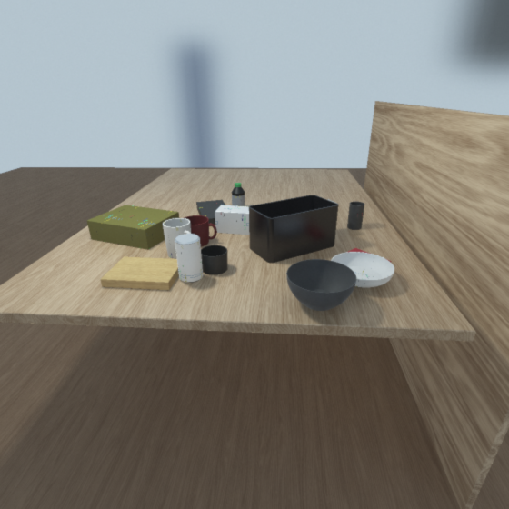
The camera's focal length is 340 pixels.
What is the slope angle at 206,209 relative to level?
0 deg

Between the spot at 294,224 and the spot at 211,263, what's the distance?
11 inches

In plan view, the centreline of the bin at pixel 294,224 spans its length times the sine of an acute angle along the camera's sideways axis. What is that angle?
62 deg

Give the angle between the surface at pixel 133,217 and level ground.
0 deg

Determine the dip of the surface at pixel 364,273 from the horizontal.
0 deg

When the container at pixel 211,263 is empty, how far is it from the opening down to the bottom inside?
2 inches

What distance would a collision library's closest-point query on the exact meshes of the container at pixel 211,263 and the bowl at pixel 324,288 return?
8 inches

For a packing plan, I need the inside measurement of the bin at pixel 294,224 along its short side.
5 inches

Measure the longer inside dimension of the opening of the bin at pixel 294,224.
10 inches

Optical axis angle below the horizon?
26 deg

